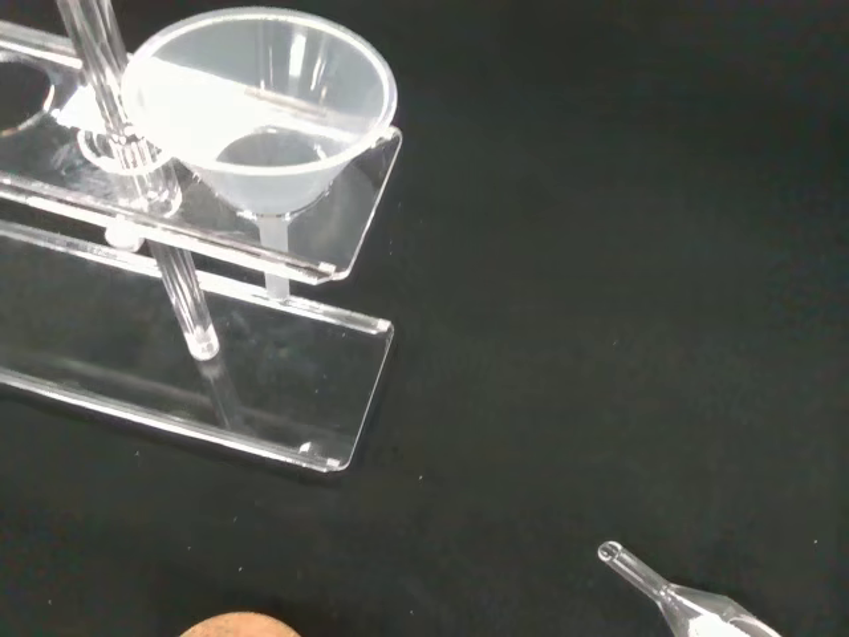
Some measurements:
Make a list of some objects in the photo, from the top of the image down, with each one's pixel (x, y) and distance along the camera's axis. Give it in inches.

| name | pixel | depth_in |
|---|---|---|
| clear glass tube | [92, 27] | 10.9 |
| clear plastic funnel | [267, 106] | 12.1 |
| clear acrylic rack | [86, 323] | 18.3 |

